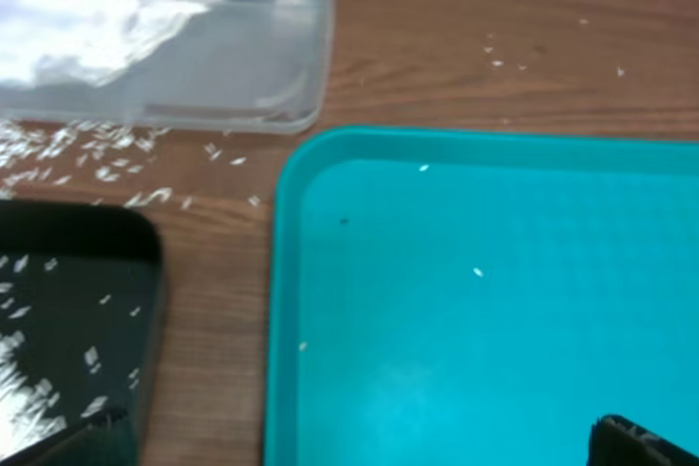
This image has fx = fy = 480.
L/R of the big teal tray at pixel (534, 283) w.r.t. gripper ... right
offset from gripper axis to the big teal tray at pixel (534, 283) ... 4 in right, 2 in down
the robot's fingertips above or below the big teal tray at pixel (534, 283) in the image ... below
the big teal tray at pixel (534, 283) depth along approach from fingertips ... 7 in
